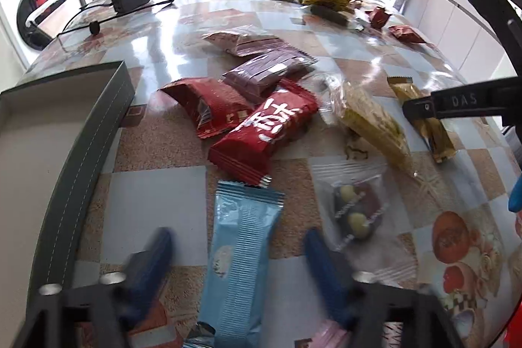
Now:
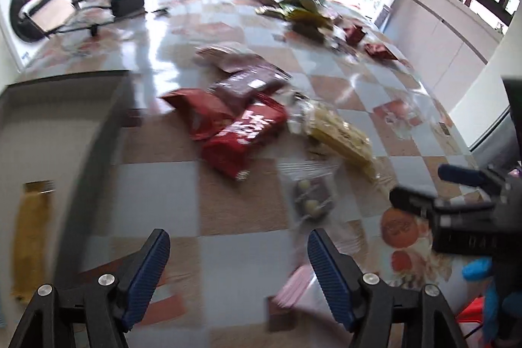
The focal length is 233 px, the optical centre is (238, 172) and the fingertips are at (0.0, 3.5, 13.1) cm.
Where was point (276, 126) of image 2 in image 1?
[305, 117]
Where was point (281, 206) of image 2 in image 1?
[316, 222]
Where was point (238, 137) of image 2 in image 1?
[257, 132]
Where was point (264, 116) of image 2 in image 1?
[288, 104]
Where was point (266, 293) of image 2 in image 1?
[297, 336]
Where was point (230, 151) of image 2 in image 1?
[248, 151]
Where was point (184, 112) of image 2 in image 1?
[190, 105]
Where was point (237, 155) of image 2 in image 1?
[257, 156]
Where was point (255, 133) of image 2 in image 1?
[278, 126]
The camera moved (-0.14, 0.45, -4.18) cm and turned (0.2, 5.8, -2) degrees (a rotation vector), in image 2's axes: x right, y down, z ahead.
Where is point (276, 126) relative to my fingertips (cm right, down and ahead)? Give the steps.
Match in image 1: (305, 117)
Lens distortion: small
Without the rotation = (305, 117) rotated by (-0.2, -5.8, 2) degrees = (282, 121)
Shift in x = 282 - 276 = 6 px, too small to triangulate
Depth by eye ~ 19.7 cm
Right of the camera = (x - centre x) * depth / focal length = (276 - 238) * 19.7 / 233 = 3.2 cm
Down from the camera = (y - centre y) * depth / focal length = (126 - 172) * 19.7 / 233 = -3.9 cm
From the fingertips = (right, down, depth) - fingertips = (3.2, -3.9, 19.7) - (0.0, 3.5, 13.1) = (3.2, -7.4, 6.6) cm
Between the fingers? no
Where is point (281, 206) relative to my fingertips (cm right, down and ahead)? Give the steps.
Match in image 1: (316, 222)
Lens distortion: too large to triangulate
Depth by eye ~ 17.2 cm
Right of the camera = (x - centre x) * depth / focal length = (281 - 238) * 17.2 / 233 = 3.2 cm
Down from the camera = (y - centre y) * depth / focal length = (206 - 172) * 17.2 / 233 = 2.5 cm
From the fingertips = (right, down, depth) - fingertips = (3.2, 2.5, 17.2) - (0.0, 3.5, 13.1) = (3.2, -1.0, 4.1) cm
Between the fingers? no
